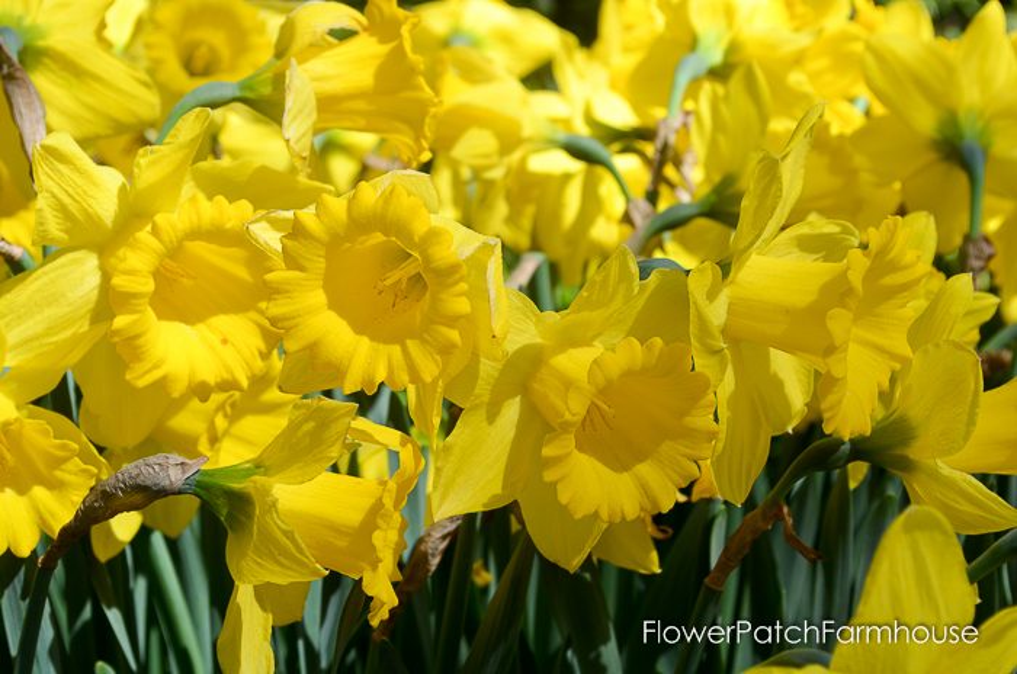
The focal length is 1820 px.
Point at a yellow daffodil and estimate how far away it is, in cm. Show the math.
Location: (583, 417)
Edges: (446, 516), (682, 278)
Size in pixels = sqrt((682 - 446)**2 + (516 - 278)**2) = 335 px
Actual size ~ 7.8 cm
Distance from the camera = focal length * actual size / size in pixels = 1820 * 7.8 / 335 = 42.4 cm
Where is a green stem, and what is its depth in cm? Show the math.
Location: (975, 182)
Edges: (972, 140), (977, 237)
Size in pixels = sqrt((977 - 972)**2 + (237 - 140)**2) = 97 px
Actual size ~ 3.1 cm
Distance from the camera = focal length * actual size / size in pixels = 1820 * 3.1 / 97 = 58.2 cm
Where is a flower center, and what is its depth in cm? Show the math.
Location: (377, 286)
Edges: (333, 244), (417, 331)
Size in pixels = sqrt((417 - 333)**2 + (331 - 244)**2) = 121 px
Actual size ~ 2.9 cm
Distance from the camera = focal length * actual size / size in pixels = 1820 * 2.9 / 121 = 43.6 cm
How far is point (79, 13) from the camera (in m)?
0.51
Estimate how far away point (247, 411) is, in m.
0.47
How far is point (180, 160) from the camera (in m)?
0.44
